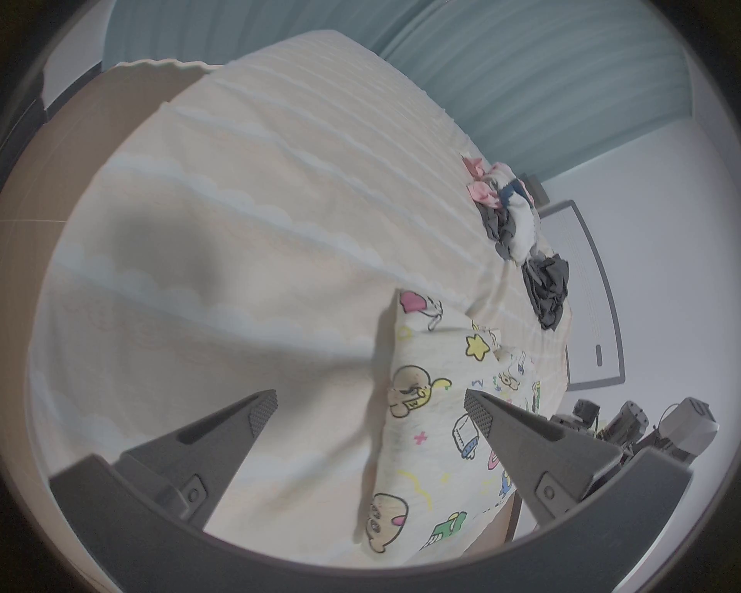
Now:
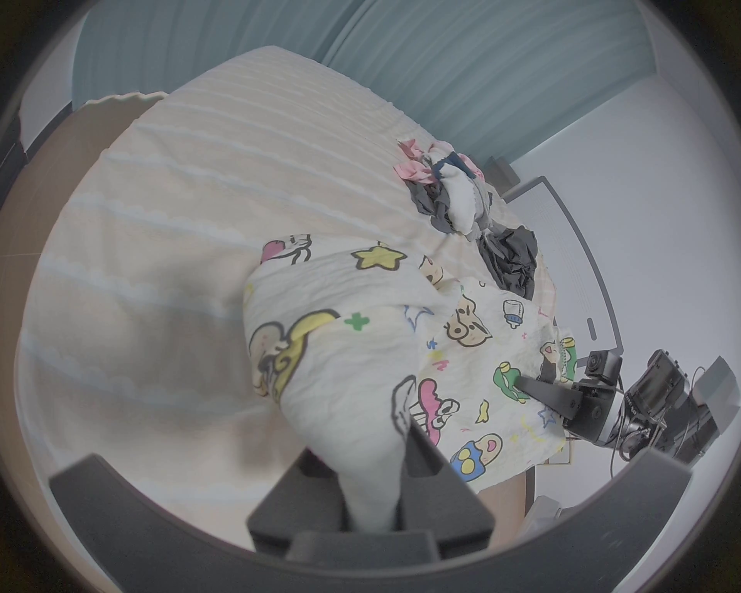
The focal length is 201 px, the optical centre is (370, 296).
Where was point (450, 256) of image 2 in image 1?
[509, 284]
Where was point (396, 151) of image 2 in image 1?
[463, 167]
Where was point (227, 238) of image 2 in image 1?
[369, 260]
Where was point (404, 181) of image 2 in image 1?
[475, 202]
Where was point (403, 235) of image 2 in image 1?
[484, 264]
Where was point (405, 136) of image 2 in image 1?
[464, 151]
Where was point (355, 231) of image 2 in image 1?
[459, 260]
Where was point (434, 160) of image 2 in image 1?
[500, 184]
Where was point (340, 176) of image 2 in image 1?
[438, 195]
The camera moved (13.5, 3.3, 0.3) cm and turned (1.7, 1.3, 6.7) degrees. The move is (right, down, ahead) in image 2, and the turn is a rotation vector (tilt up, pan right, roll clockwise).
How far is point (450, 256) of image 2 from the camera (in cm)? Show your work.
Match in image 1: (509, 284)
Lens distortion: too large to triangulate
Depth ≈ 41.3 cm
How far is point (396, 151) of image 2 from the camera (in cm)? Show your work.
Match in image 1: (463, 167)
Lens distortion: too large to triangulate
Depth ≈ 48.6 cm
